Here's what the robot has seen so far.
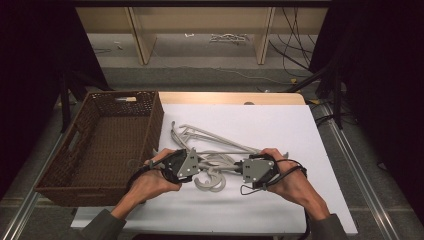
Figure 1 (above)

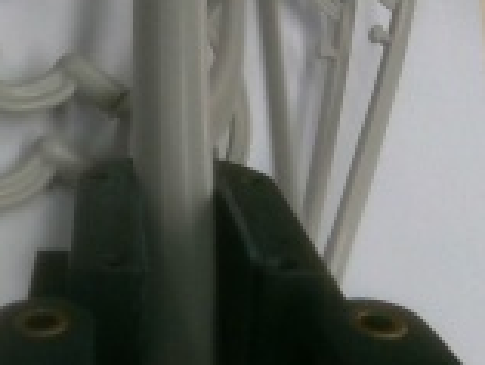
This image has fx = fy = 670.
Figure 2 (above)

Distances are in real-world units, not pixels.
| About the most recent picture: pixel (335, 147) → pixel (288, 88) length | 3.6 cm |
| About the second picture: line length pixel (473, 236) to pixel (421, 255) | 5.6 cm |
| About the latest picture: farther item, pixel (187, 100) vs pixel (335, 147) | Pixel (335, 147) |
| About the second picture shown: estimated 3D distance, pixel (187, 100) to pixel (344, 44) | 26.2 cm |
